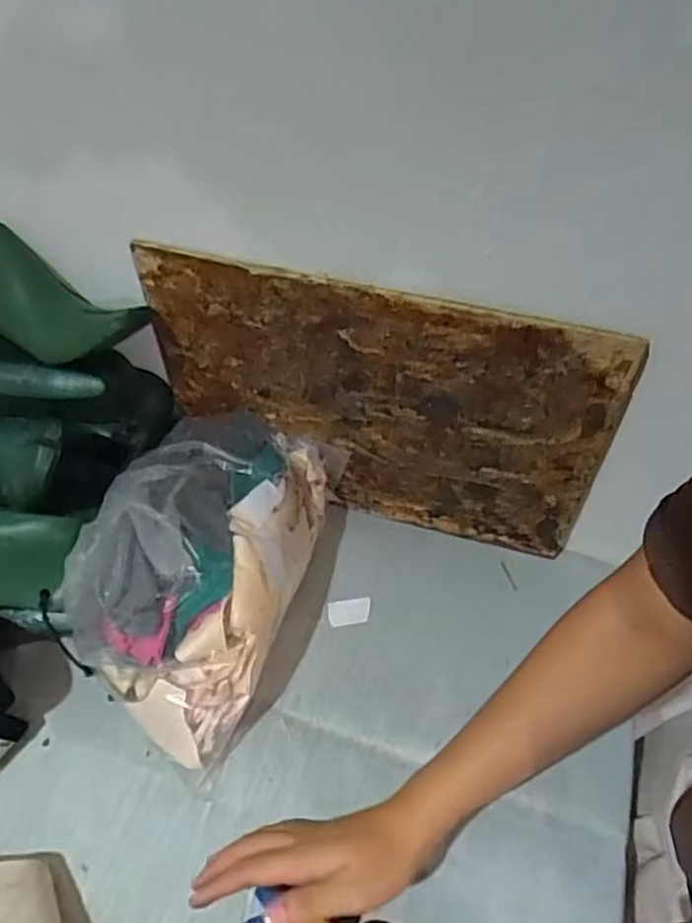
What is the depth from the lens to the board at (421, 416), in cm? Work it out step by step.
Edges: (132, 260), (648, 358)
Real span parallel to the image plane ≈ 44.3 cm
Apparent span = √((648 - 132)² + (358 - 260)²) = 525 px
Focal length ≈ 680 px
Distance from the camera = focal length · real span / apparent span = 680 · 44.3 / 525 = 57.4 cm
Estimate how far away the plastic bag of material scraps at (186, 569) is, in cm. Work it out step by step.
Edges: (307, 440), (171, 759)
Real span parallel to the image plane ≈ 28.3 cm
Apparent span = √((307 - 171)² + (759 - 440)²) = 347 px
Distance from the camera = focal length · real span / apparent span = 680 · 28.3 / 347 = 55.5 cm
